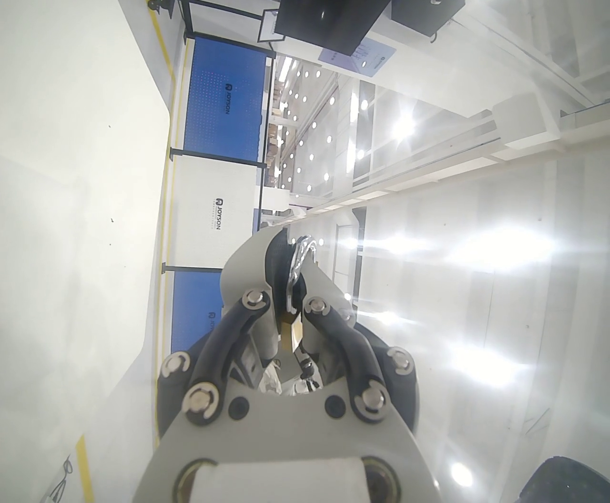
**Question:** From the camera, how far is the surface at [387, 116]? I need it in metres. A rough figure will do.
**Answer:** Its depth is about 5.14 metres.

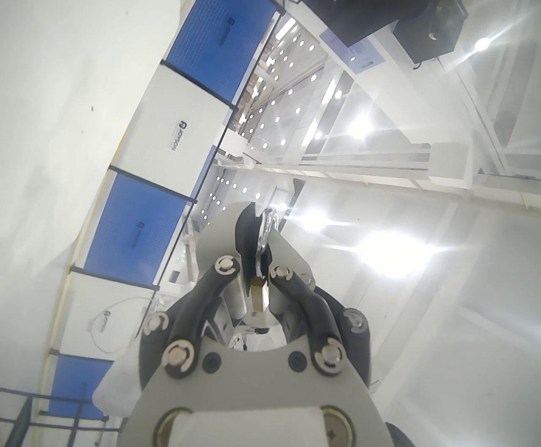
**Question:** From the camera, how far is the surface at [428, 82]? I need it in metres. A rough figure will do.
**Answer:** Its depth is about 2.81 metres.

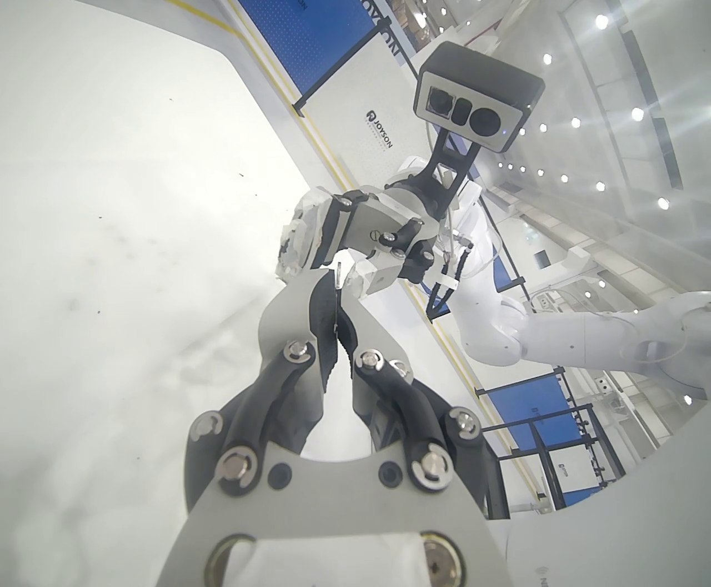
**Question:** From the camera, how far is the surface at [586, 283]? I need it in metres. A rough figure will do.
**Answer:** Its depth is about 5.21 metres.

